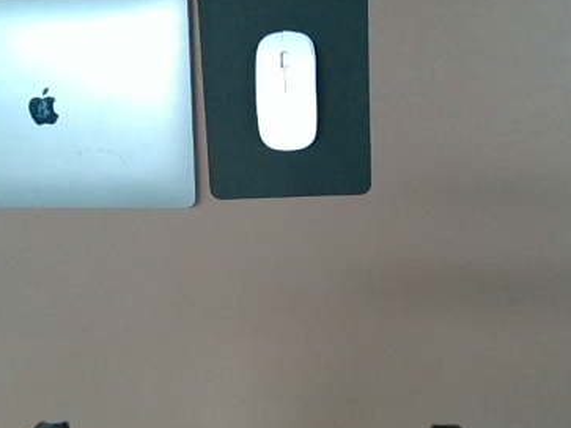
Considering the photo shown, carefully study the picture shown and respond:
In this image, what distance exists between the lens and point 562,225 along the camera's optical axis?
2.011 feet

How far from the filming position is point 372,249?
626mm

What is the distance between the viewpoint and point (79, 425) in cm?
67.7

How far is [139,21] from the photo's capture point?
59.0 cm

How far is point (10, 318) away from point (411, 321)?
0.431m

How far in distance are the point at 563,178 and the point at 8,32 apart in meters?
0.567

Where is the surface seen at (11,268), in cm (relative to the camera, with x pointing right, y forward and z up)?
(-29.1, 64.7, -5.8)

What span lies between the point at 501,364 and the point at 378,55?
34.6 centimetres

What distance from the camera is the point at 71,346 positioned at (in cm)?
66.0

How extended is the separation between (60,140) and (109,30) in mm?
120

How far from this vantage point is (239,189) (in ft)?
2.039

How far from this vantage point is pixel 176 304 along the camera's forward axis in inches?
25.44

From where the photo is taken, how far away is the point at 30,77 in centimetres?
60.5

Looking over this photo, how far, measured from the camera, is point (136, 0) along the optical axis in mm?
587

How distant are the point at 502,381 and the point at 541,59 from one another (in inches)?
13.15

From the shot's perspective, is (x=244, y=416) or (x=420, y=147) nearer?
(x=420, y=147)

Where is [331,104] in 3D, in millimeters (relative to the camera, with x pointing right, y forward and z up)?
(45, 602, 107)

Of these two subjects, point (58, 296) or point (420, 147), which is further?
point (58, 296)

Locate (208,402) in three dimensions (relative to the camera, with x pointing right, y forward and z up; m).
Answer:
(-0.085, 0.665, -0.206)

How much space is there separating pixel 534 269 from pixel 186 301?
1.189 ft

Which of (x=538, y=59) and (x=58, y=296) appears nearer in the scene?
(x=538, y=59)
